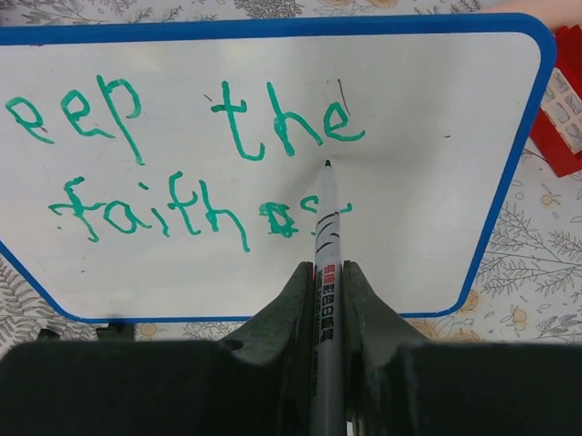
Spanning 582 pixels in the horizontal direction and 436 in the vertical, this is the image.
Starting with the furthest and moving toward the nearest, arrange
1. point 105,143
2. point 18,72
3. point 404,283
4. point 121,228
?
point 404,283, point 121,228, point 105,143, point 18,72

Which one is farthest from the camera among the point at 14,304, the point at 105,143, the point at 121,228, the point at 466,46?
the point at 14,304

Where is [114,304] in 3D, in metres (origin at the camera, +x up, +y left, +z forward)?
(-0.062, 0.125, 0.296)

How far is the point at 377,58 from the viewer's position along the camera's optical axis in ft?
0.526

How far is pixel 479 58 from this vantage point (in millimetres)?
157

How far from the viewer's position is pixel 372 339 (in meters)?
0.074

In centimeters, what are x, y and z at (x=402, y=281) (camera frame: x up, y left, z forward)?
(-4.4, -7.6, 26.3)

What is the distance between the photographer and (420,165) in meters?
0.196

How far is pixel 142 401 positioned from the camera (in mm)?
31

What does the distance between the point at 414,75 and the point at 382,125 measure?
0.087ft

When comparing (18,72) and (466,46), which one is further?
(18,72)

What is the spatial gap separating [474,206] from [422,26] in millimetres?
105

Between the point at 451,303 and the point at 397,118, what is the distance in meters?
0.163

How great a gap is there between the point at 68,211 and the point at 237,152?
0.353ft

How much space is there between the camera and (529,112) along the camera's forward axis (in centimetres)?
17.1

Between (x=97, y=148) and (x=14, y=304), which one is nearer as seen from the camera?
(x=97, y=148)

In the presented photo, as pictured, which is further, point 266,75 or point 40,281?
point 40,281

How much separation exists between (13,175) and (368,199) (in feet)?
0.602

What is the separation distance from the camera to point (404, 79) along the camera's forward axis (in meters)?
0.165

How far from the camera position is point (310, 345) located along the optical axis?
0.344 ft

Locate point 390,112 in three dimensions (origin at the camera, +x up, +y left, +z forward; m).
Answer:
(0.048, -0.045, 0.177)

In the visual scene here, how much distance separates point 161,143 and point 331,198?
8.8 cm

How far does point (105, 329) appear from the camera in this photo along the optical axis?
11.84 inches
